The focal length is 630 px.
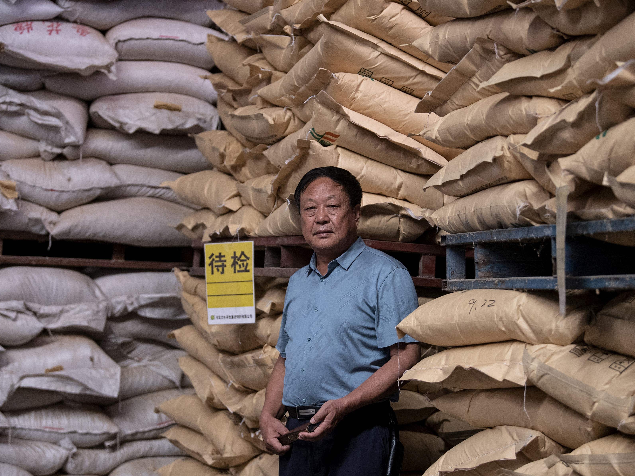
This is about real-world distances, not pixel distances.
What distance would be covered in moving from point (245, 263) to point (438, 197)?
41.6 inches

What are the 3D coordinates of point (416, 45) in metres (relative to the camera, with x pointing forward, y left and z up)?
(2.42, -0.38, 0.74)

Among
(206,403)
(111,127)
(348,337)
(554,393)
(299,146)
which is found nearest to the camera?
(554,393)

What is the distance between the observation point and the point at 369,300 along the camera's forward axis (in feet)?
7.78

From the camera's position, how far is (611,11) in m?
1.59

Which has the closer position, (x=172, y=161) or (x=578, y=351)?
(x=578, y=351)

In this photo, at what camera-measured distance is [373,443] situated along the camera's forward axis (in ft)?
7.68

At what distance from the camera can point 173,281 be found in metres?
4.77

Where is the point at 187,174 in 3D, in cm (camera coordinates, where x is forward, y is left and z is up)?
(494, 103, 50)

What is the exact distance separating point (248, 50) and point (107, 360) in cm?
230

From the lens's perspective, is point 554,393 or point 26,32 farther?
point 26,32

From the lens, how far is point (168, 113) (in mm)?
4598

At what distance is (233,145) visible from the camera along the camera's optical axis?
3.85 meters

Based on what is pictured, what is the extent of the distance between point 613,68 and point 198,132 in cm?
360

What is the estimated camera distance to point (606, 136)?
159 cm

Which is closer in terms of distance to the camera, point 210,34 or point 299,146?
point 299,146

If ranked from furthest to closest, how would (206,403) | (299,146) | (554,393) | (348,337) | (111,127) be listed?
(111,127)
(206,403)
(299,146)
(348,337)
(554,393)

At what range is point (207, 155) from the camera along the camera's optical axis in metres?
4.14

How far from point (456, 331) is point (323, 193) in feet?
2.56

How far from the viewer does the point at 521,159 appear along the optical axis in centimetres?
194

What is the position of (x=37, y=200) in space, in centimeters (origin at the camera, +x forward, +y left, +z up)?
(433, 194, 26)

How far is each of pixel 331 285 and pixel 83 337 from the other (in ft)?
8.47

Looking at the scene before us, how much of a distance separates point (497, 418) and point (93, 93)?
375 cm
